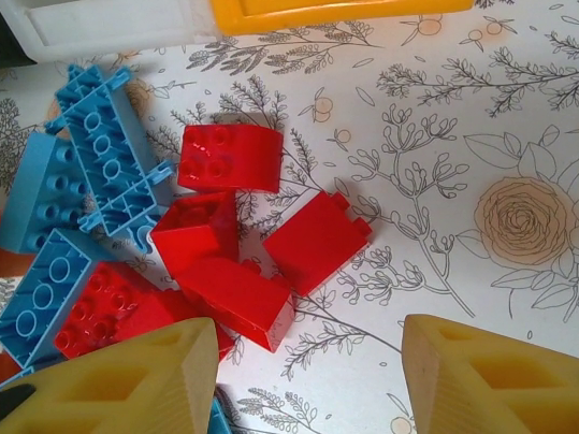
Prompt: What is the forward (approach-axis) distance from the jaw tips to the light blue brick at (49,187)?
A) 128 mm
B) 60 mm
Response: A

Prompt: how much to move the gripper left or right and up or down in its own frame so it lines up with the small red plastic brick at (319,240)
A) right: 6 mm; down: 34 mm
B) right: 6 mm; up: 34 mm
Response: A

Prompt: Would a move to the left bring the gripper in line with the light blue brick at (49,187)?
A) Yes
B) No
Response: A

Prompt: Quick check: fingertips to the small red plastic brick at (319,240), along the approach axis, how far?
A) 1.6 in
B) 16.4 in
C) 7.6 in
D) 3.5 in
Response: D

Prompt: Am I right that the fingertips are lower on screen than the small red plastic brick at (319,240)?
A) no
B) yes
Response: B

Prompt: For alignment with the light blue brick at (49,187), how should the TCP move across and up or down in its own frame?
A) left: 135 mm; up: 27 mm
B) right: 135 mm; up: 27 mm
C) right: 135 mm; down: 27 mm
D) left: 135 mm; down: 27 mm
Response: D

